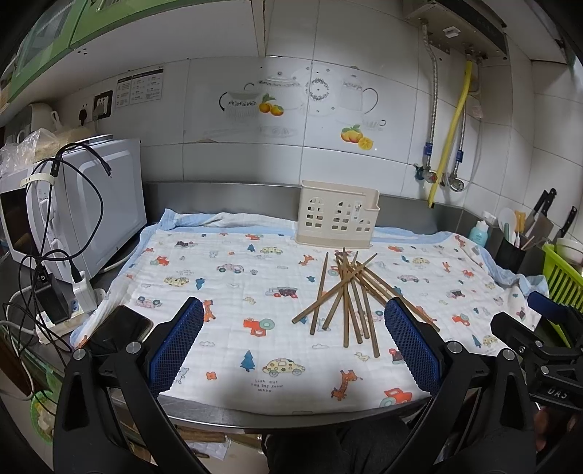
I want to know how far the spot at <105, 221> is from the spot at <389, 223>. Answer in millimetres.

764 millimetres

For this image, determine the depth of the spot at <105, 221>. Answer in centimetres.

33.9 centimetres

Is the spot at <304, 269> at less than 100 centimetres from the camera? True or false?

true

